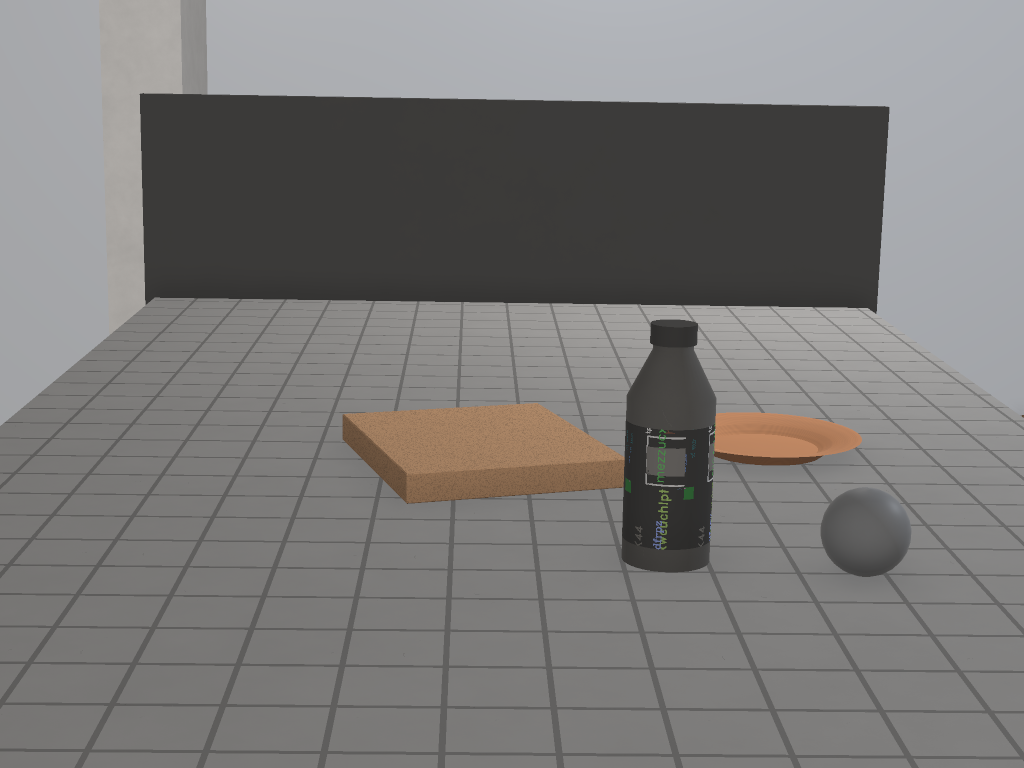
the bottle at x=669, y=455 observed depth	1.06 meters
the plate at x=779, y=438 to the bottle at x=669, y=455 straight line	0.38 meters
the box at x=481, y=452 → the ball at x=865, y=532 length	0.34 meters
distance camera to the box at x=481, y=452	1.28 meters
real distance the point at x=496, y=481 to the point at x=433, y=250	0.92 meters
the ball at x=865, y=532 distance from viewpoint	1.04 meters
